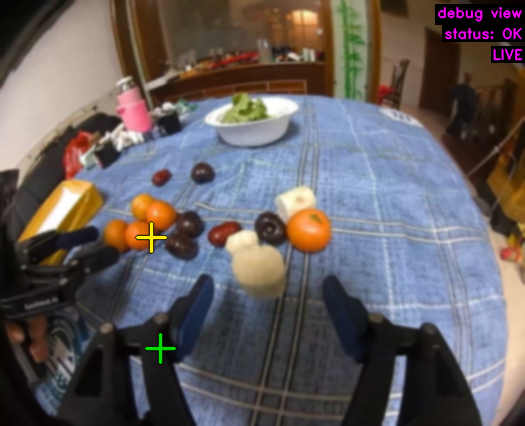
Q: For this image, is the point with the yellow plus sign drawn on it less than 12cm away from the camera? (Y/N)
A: N
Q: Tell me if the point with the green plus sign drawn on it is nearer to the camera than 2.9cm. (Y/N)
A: N
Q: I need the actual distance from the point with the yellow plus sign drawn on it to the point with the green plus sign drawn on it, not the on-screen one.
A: 15.0cm
